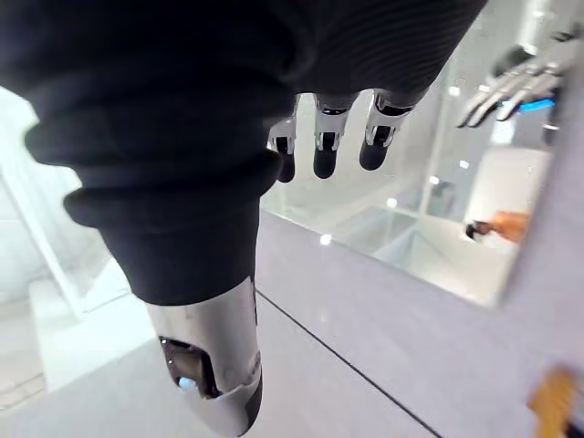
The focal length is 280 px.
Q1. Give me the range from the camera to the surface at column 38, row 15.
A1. 3.6 cm.

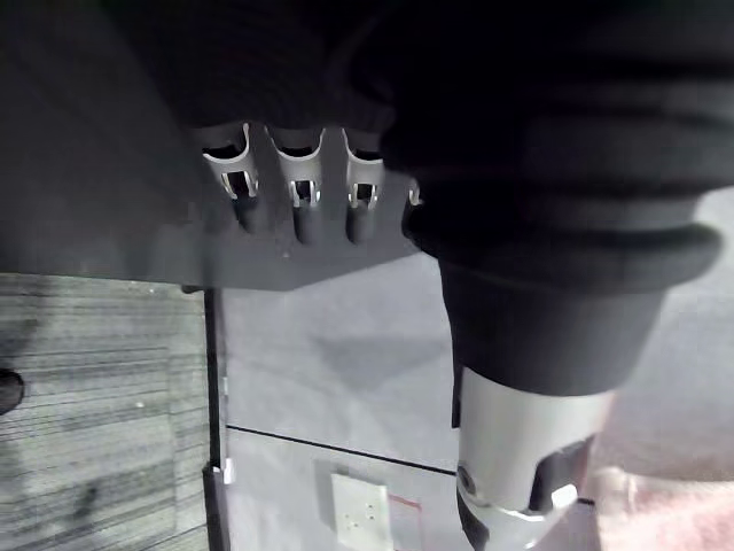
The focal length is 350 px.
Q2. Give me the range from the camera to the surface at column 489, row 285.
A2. 6.9 cm.

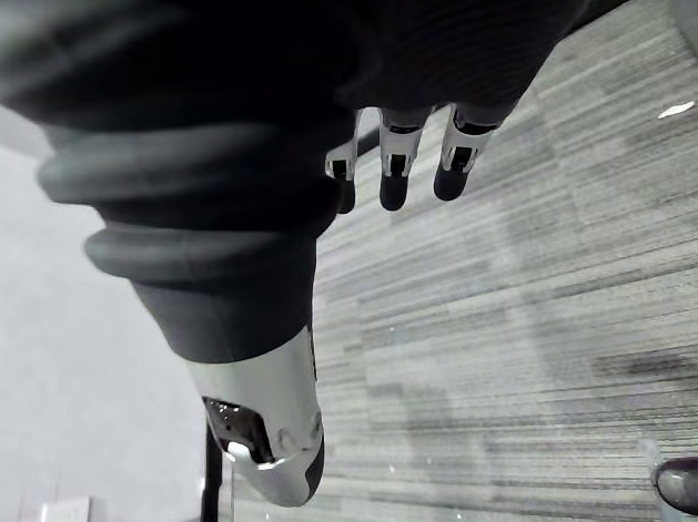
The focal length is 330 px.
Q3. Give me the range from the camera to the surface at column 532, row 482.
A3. 54.2 cm.

